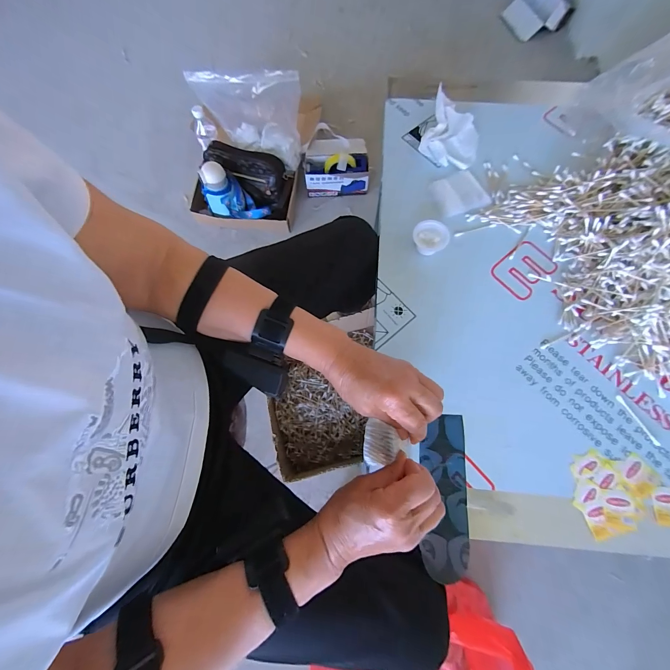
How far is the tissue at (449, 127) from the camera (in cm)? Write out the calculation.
Endpoints: (441, 83), (419, 151)
Physical size ≈ 12.5 cm
Apparent size = √((441 - 419)² + (151 - 83)²) = 71 px
Focal length ≈ 300 px
Distance = focal length · physical size / apparent size = 300 · 12.5 / 71 = 52.8 cm
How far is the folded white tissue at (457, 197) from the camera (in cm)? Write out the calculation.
Endpoints: (440, 210), (485, 190)
Physical size ≈ 8.2 cm
Apparent size = √((485 - 440)² + (210 - 190)²) = 49 px
Distance = focal length · physical size / apparent size = 300 · 8.2 / 49 = 50.2 cm
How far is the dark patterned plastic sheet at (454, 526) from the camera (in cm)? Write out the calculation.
Endpoints: (443, 414), (445, 584)
Physical size ≈ 21.9 cm
Apparent size = √((445 - 443)² + (584 - 414)²) = 170 px
Distance = focal length · physical size / apparent size = 300 · 21.9 / 170 = 38.6 cm
